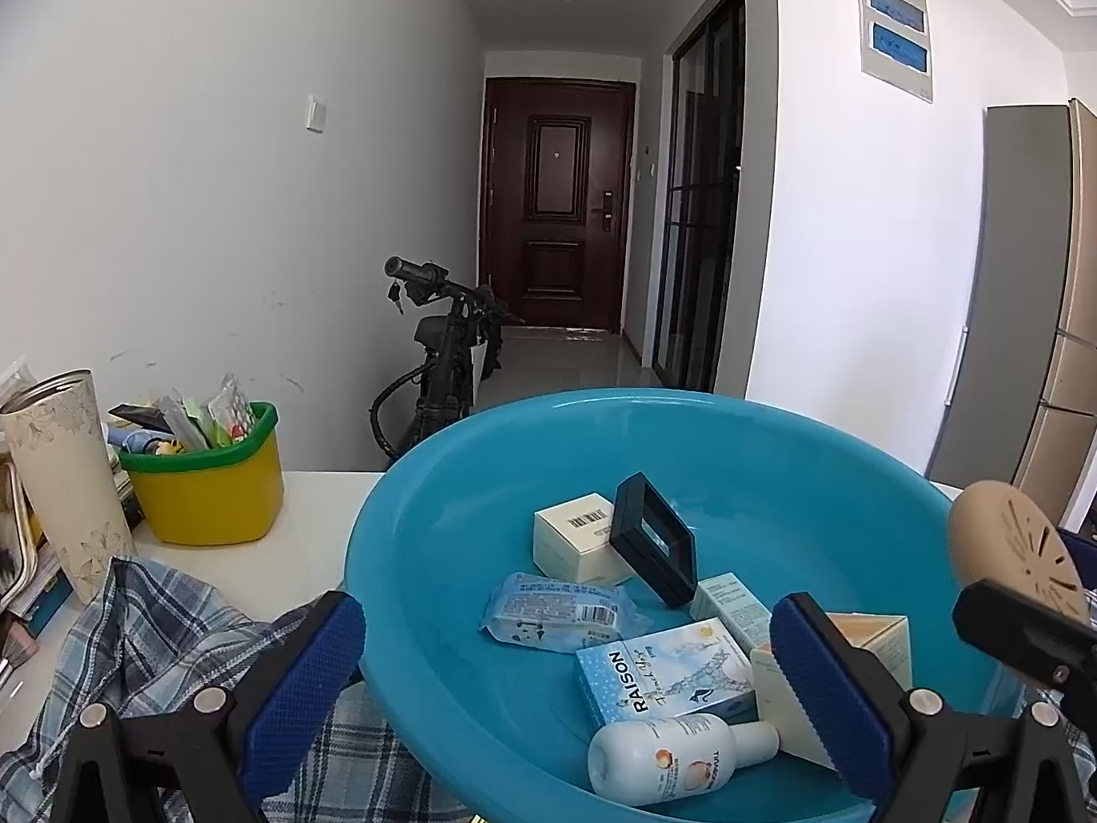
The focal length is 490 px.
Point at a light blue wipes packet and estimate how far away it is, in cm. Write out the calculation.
Pixel: (535, 611)
Opposite edges: (487, 605), (648, 628)
Span in pixels = sqrt((648 - 487)**2 + (628 - 605)**2) = 163 px
Physical span ~ 9.5 cm
Depth = focal length * physical span / span in pixels = 490 * 9.5 / 163 = 28.6 cm
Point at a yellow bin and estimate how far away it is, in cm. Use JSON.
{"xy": [219, 495], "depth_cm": 30.2}
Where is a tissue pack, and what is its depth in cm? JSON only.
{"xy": [690, 669], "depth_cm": 23.2}
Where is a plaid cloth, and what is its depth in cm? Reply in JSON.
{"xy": [361, 821], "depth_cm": 15.6}
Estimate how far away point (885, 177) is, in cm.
117.9
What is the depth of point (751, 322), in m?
1.478
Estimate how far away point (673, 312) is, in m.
2.931
